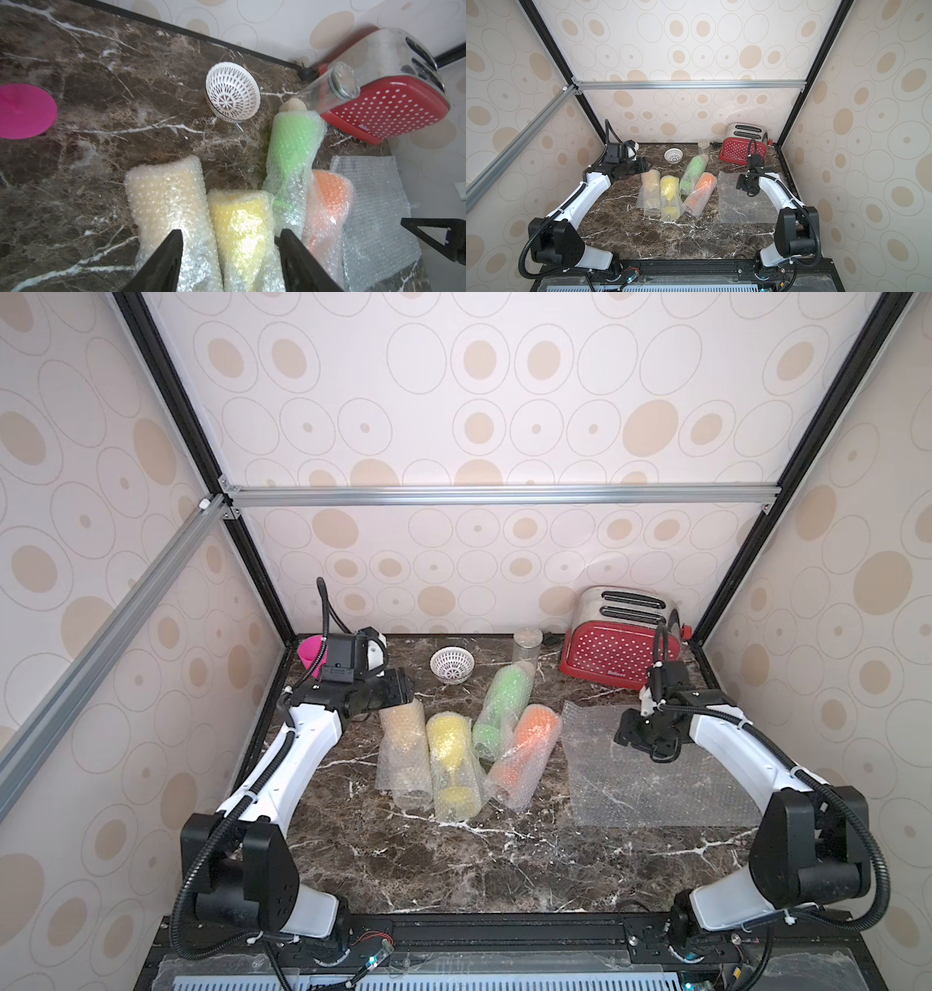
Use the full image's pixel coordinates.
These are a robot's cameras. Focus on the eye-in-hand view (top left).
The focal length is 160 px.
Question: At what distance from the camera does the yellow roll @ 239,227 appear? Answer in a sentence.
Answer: The camera sees the yellow roll @ 239,227 at a depth of 0.214 meters.

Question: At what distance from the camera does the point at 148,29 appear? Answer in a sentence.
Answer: The camera sees the point at 148,29 at a depth of 0.326 meters.

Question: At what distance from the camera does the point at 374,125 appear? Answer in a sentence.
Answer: The camera sees the point at 374,125 at a depth of 0.453 meters.

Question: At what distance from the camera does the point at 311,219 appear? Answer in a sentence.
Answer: The camera sees the point at 311,219 at a depth of 0.291 meters.

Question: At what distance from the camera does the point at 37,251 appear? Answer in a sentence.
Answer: The camera sees the point at 37,251 at a depth of 0.198 meters.

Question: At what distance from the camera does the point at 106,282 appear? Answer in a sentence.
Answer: The camera sees the point at 106,282 at a depth of 0.216 meters.

